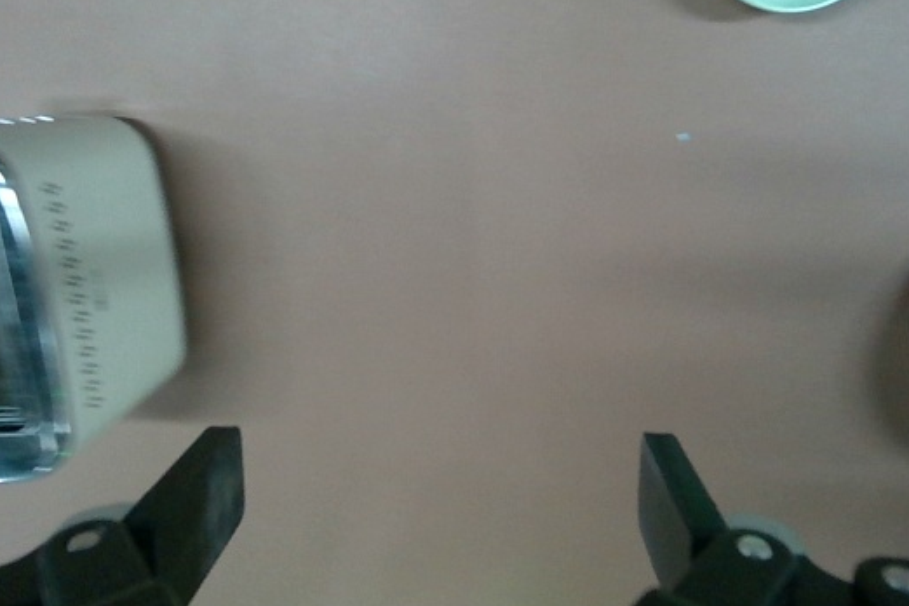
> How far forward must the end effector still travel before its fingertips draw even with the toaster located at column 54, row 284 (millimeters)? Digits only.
291
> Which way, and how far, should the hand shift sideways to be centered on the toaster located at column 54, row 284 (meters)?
0.283 left
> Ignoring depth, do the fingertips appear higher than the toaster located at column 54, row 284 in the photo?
no
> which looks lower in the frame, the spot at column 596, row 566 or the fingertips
the spot at column 596, row 566
